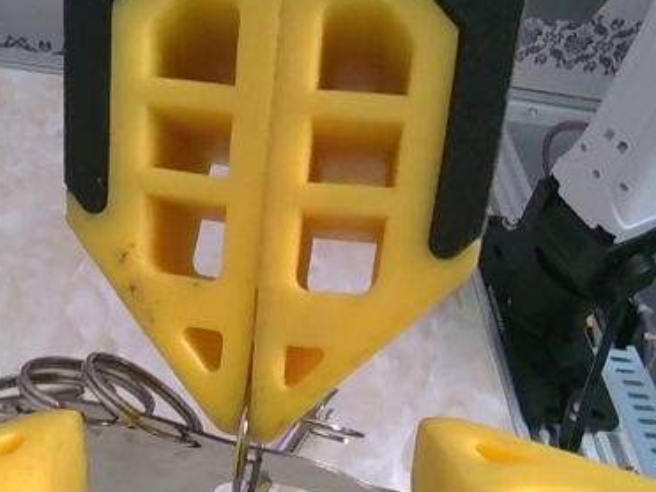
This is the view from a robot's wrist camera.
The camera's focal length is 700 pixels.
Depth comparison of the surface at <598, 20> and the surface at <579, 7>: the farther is the surface at <598, 20>.
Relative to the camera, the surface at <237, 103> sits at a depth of 7.9 cm.
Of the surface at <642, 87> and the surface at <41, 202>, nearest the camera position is the surface at <642, 87>.
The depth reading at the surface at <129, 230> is 8.4 cm.
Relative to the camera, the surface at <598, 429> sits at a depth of 53.5 cm.
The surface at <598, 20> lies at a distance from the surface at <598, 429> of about 43.7 cm.
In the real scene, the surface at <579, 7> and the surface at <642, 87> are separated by 31.5 cm, point to point.
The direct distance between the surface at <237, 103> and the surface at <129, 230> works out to 2.1 cm.
